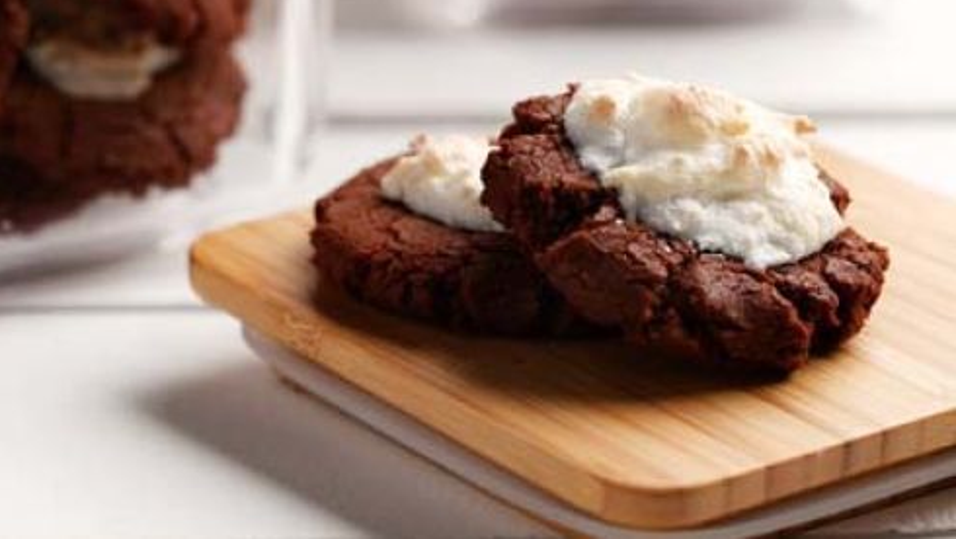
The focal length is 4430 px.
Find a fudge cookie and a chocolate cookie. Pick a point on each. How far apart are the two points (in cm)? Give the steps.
Fudge cookie: at (685, 223), depth: about 71.5 cm
Chocolate cookie: at (670, 264), depth: about 70.7 cm
Difference across the image: about 0.7 cm
Depth difference = 71.5 - 70.7 = 0.8 cm
Distance = sqrt(difference across the image^2 + depth difference^2) = sqrt(0.7^2 + 0.8^2) = 1.1 cm
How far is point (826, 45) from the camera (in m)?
0.952
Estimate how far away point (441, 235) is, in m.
0.739
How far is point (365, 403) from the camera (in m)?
0.735
